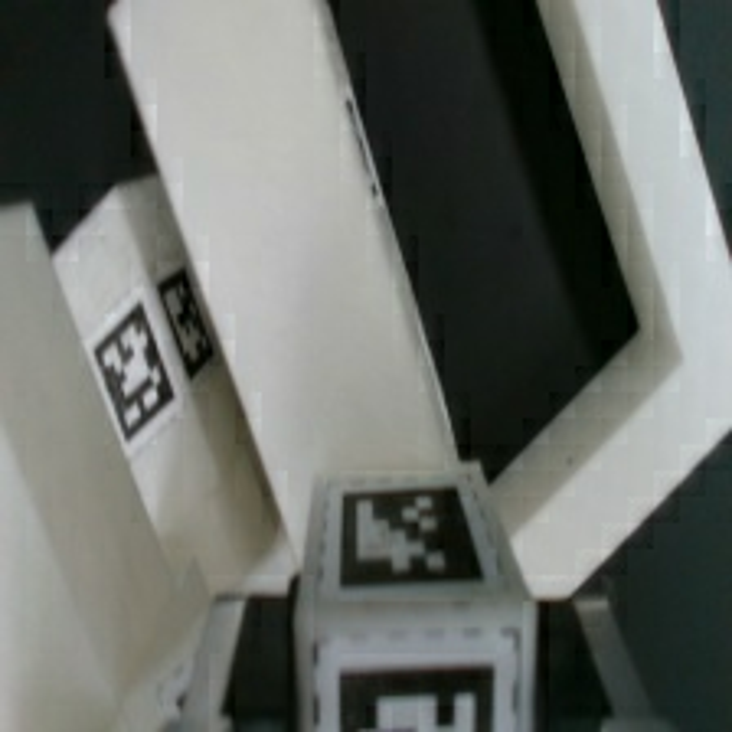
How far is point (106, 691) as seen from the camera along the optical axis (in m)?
0.091

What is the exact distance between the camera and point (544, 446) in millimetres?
190

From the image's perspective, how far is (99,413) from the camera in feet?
0.363

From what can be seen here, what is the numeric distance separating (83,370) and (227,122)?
0.179 feet

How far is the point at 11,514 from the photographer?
0.289ft

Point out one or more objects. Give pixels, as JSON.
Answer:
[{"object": "held block", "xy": [400, 544]}]

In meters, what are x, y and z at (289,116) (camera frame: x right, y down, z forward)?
(-0.013, -0.021, 0.079)

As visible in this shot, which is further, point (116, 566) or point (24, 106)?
point (24, 106)

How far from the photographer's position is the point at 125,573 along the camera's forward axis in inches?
4.04

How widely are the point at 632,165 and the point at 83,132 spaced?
18.5cm

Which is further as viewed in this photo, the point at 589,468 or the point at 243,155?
the point at 589,468

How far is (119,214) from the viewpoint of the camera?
5.65 inches

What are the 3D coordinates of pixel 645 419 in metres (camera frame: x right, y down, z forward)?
(0.087, 0.011, 0.165)

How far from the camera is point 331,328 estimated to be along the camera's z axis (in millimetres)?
82

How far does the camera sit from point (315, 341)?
0.083 m

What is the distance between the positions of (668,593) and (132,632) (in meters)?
0.194

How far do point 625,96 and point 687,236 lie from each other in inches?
1.25

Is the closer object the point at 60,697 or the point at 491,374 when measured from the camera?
the point at 60,697
